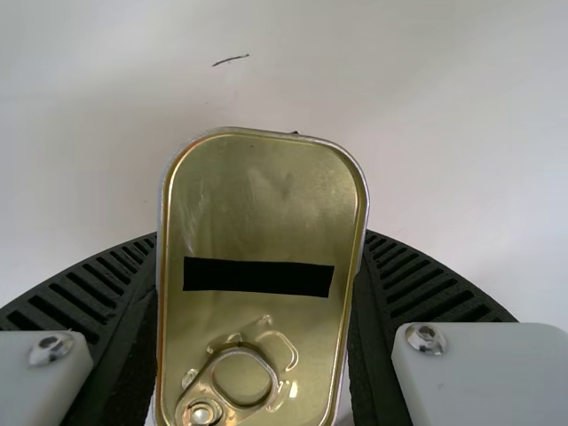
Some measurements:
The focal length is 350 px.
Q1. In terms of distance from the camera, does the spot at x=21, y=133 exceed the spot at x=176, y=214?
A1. Yes.

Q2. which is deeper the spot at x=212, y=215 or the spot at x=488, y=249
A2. Of the spot at x=212, y=215 and the spot at x=488, y=249, the one with the larger depth is the spot at x=488, y=249.

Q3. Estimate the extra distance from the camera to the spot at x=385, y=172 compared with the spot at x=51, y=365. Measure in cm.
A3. Depth-wise, the spot at x=385, y=172 exceeds the spot at x=51, y=365 by 15.8cm.

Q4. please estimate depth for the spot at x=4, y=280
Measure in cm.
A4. Measured from the camera, the spot at x=4, y=280 is 21.3cm away.

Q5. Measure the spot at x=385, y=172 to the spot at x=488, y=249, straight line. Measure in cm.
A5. The Euclidean distance from the spot at x=385, y=172 to the spot at x=488, y=249 measures 8.8cm.

